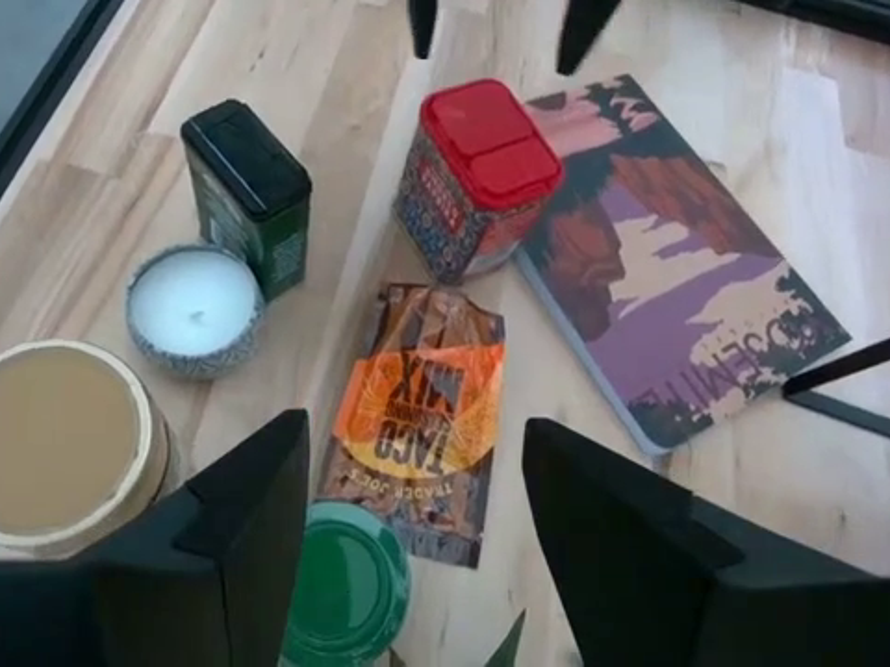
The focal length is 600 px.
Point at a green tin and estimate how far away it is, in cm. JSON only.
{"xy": [253, 186], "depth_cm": 24.0}
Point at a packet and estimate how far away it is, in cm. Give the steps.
Pixel: (408, 460)
Opposite edges: (338, 409), (496, 433)
Size in the image = sqrt((496 - 338)^2 + (433 - 409)^2) = 160 px
Real size: about 7.8 cm
Distance from the camera = focal length * real size / size in the image = 600 * 7.8 / 160 = 29.2 cm
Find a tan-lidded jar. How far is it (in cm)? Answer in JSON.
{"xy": [50, 441], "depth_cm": 16.6}
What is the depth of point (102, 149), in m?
0.333
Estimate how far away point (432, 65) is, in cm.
39.1
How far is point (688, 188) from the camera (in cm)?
36.8
